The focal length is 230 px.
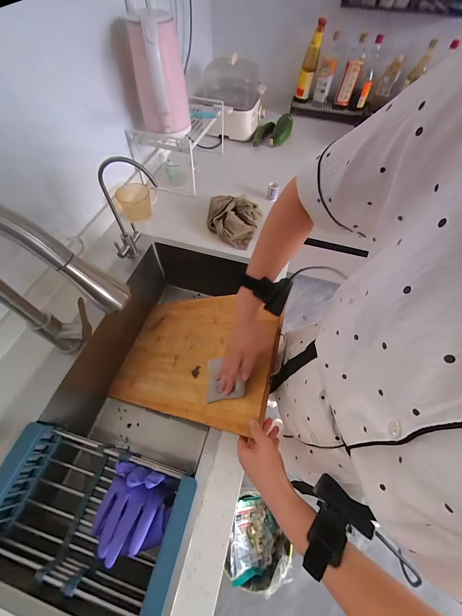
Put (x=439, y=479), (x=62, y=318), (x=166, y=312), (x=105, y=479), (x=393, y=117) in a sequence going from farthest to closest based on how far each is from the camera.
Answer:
(x=166, y=312)
(x=62, y=318)
(x=105, y=479)
(x=393, y=117)
(x=439, y=479)

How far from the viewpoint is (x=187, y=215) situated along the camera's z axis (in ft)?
2.640

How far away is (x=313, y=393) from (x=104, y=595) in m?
0.456

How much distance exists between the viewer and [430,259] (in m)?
0.162

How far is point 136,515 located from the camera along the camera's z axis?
400 mm

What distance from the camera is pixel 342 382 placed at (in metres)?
0.258

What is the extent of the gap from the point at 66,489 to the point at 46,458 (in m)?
0.077

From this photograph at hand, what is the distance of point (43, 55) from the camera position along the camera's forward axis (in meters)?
0.510

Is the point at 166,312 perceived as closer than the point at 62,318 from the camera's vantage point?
No

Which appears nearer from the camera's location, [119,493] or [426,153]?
[426,153]

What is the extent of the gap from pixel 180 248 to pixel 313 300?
0.989m

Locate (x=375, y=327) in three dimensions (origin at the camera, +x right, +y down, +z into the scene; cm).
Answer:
(12.3, 1.7, 20.3)

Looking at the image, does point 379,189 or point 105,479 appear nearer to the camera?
point 379,189

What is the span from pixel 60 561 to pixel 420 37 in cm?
177.1

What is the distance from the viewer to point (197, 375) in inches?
20.92

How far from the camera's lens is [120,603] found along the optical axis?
0.356m

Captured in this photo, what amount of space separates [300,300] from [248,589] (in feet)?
3.951

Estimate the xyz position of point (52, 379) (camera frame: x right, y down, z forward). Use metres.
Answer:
(-0.426, 0.170, 0.546)

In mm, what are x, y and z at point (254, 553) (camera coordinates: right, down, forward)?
(73, 789, 754)

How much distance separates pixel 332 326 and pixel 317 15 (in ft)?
4.557

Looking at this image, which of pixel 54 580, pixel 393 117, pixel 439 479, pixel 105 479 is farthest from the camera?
pixel 105 479

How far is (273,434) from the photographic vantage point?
0.422m

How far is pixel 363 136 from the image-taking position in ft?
0.748
